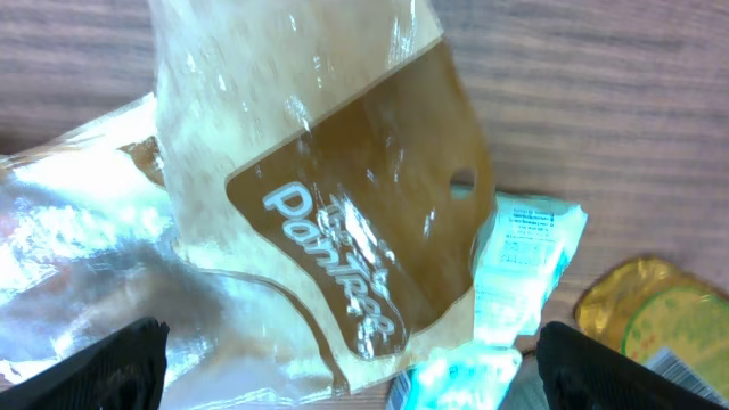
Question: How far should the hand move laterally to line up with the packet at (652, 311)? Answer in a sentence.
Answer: To line the gripper up with the packet at (652, 311), it needs to move 13.8 cm to the right.

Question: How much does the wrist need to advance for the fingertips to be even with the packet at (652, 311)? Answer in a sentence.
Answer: Along where the gripper points, the separation between its tips and the packet at (652, 311) is 6.6 cm.

